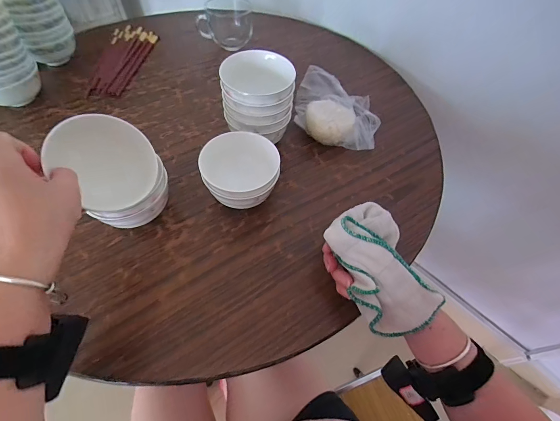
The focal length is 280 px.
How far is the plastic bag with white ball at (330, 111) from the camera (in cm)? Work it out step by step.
Endpoints: (296, 95), (374, 142)
Physical span ≈ 16.4 cm
Span in the image = √((374 - 296)² + (142 - 95)²) = 91 px
Depth = focal length × physical span / span in the image = 280 × 16.4 / 91 = 50.5 cm
